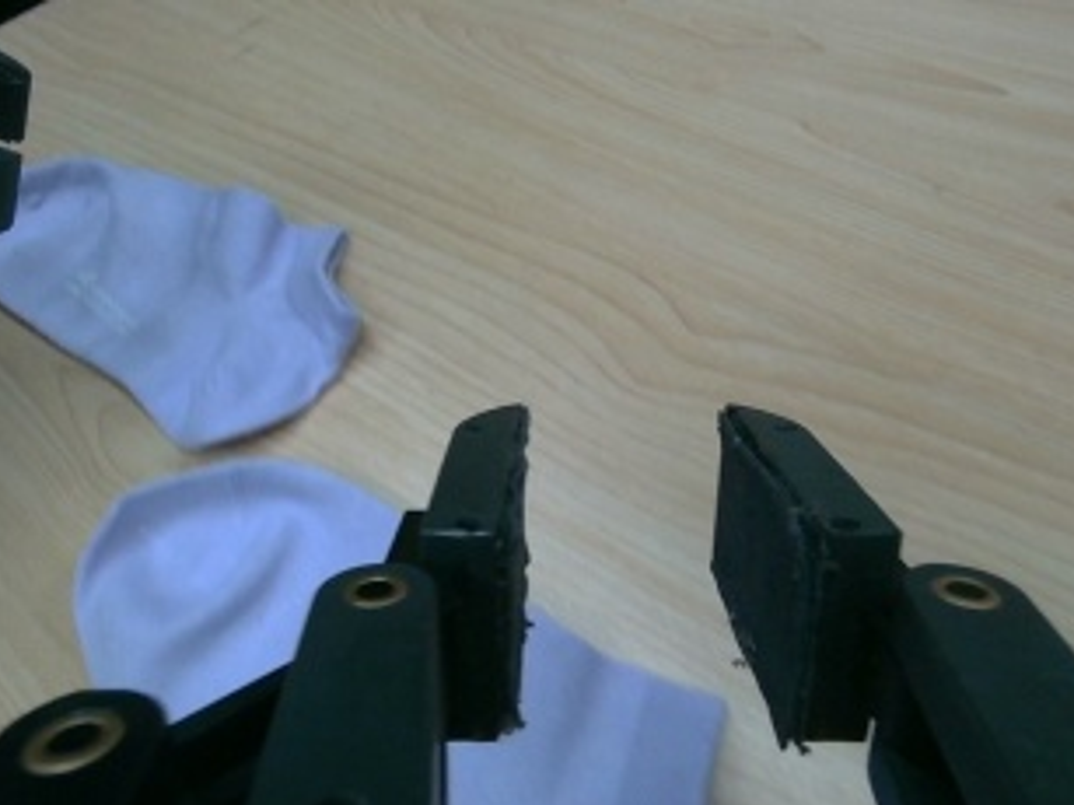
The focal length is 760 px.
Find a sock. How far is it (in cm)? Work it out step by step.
Pixel: (155, 271)
Opposite edges: (103, 371), (246, 190)
Size in pixels = √((246 - 103)² + (371 - 190)²) = 231 px
Actual size ≈ 7.9 cm
Depth = focal length · actual size / size in pixels = 760 · 7.9 / 231 = 26.0 cm
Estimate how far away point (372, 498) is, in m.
0.205
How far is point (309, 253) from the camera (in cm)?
26.1
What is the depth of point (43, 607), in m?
0.202
